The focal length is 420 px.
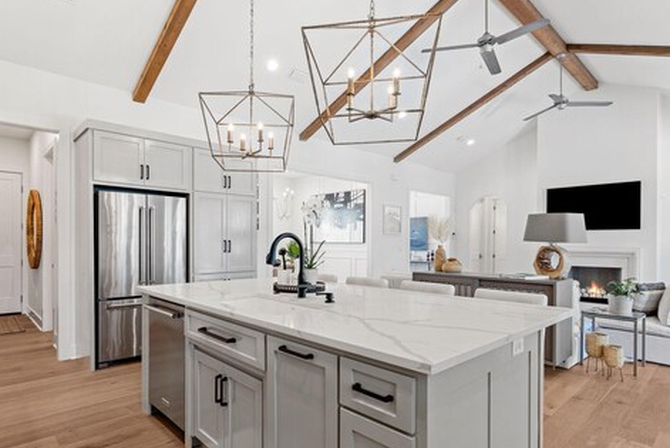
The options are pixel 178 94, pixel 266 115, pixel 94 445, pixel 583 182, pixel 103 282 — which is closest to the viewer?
pixel 94 445

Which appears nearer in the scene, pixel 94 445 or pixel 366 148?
pixel 94 445

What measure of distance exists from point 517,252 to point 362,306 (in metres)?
7.49

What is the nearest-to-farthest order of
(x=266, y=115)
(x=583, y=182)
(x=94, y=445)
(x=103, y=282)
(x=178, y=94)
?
(x=94, y=445) < (x=103, y=282) < (x=178, y=94) < (x=266, y=115) < (x=583, y=182)

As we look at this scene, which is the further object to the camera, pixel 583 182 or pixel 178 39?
pixel 583 182

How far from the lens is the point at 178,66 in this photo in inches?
183

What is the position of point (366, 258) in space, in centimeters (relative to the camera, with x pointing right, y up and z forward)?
(61, -69, 829)

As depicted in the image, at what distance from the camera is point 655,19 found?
463cm

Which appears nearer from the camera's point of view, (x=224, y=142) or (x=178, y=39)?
(x=178, y=39)

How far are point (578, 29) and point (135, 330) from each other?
246 inches

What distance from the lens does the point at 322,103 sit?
6.36 m

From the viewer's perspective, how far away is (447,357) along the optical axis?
117cm

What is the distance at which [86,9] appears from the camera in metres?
3.76

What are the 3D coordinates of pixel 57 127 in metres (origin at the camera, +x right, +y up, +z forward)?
(-2.84, 0.98, 4.30)

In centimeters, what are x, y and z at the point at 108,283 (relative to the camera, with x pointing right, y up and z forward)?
(-220, -59, 399)

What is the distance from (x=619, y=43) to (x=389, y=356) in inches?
243

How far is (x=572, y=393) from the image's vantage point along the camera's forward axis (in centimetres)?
343

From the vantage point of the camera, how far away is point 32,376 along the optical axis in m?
3.66

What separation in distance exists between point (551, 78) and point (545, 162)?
145 centimetres

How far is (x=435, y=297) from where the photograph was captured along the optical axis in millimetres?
2460

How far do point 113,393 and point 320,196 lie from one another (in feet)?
22.1

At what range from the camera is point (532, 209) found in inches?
347

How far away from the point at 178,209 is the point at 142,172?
0.51m
